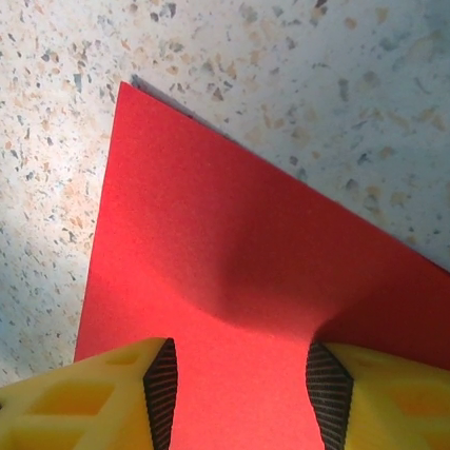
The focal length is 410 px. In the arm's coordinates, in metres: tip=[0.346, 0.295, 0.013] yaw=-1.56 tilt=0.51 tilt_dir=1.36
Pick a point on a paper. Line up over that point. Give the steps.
Paper: pixel (219, 248)
Going straight down, the gripper lands at: (259, 343)
Gap right in the picture ≈ -0.010 m
Gap up in the picture ≈ 0.023 m
Picture right, in the arm's axes = (cos(yaw), sin(yaw)) = (cos(-1.56), sin(-1.56)) = (0.011, -1.000)
Picture up, in the arm's axes = (-sin(yaw), cos(yaw)) = (1.000, 0.011)
Move = gap right × picture right + gap up × picture up = -0.010 × (0.011, -1.000) + 0.023 × (1.000, 0.011) = (0.023, 0.010) m
New position = tip + move = (0.346, 0.295) + (0.023, 0.010) = (0.369, 0.305) m
Distance to move = √(0.023² + 0.010²) = 0.025 m
Lined up before the move (within 0.02 m)? 0.025 ≥ 0.02, so no
